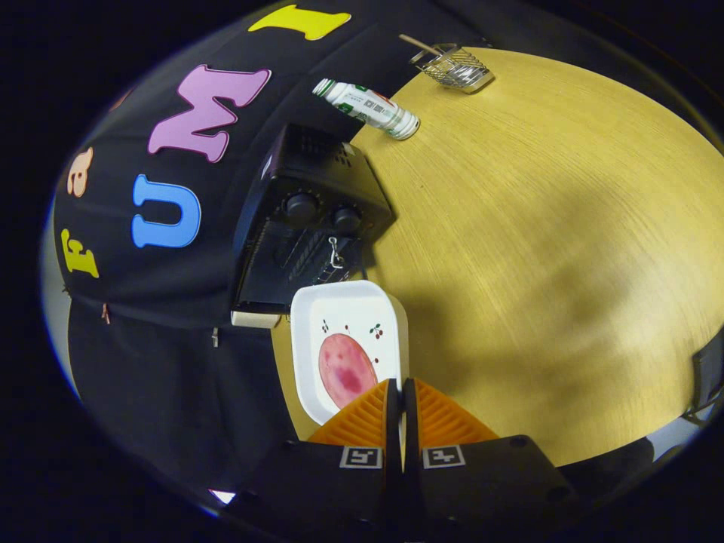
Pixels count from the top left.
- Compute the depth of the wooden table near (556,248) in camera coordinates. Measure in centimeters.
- 16.9 cm
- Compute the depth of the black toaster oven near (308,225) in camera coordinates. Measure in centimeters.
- 31.9 cm
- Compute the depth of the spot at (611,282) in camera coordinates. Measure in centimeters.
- 12.1 cm
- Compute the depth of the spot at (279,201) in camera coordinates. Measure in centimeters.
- 27.7 cm
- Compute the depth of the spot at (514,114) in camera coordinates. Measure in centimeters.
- 19.9 cm
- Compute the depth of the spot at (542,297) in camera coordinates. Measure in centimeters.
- 17.7 cm
